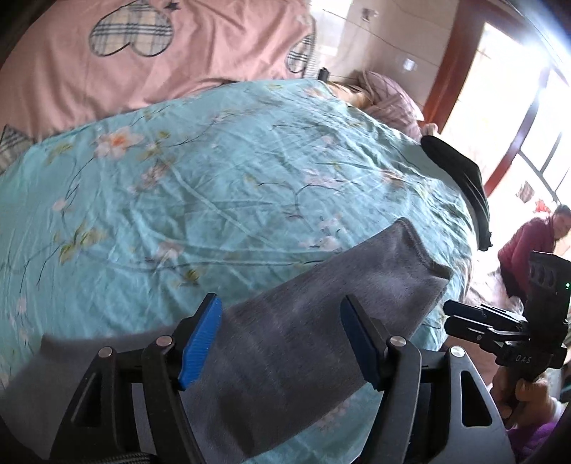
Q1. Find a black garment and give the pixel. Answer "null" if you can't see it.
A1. [460, 178]

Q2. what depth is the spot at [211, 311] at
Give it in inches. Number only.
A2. 3.9

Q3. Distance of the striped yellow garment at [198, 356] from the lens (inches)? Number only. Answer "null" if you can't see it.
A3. null

